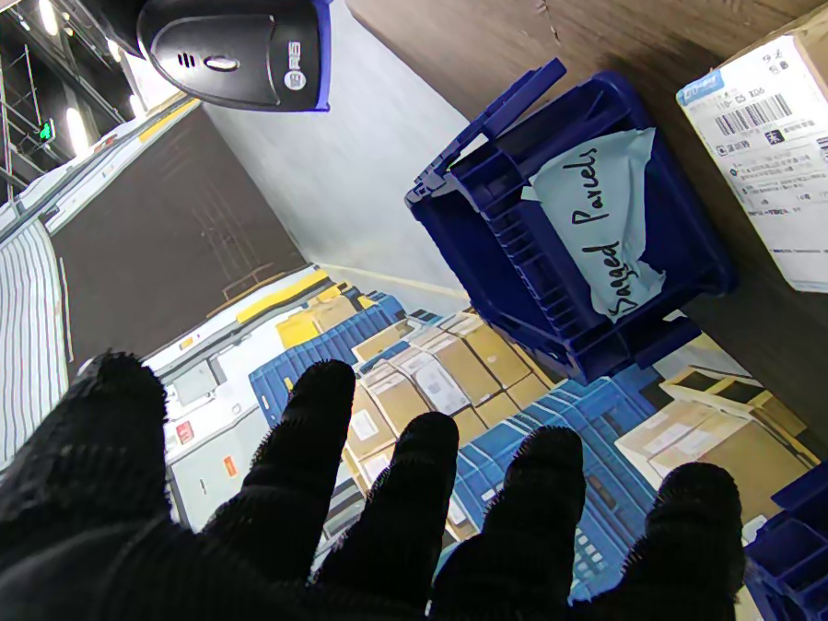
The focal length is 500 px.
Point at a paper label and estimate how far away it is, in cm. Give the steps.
Pixel: (679, 428)
Opposite edges: (647, 452), (686, 424)
Size in the image = sqrt((686 - 647)**2 + (452 - 424)**2) = 48 px
True size ~ 5.1 cm
Distance = focal length * true size / size in the image = 500 * 5.1 / 48 = 53.1 cm
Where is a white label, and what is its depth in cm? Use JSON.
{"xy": [761, 115], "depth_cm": 22.7}
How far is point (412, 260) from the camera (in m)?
0.707
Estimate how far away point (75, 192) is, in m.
1.004
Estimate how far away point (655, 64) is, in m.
0.329
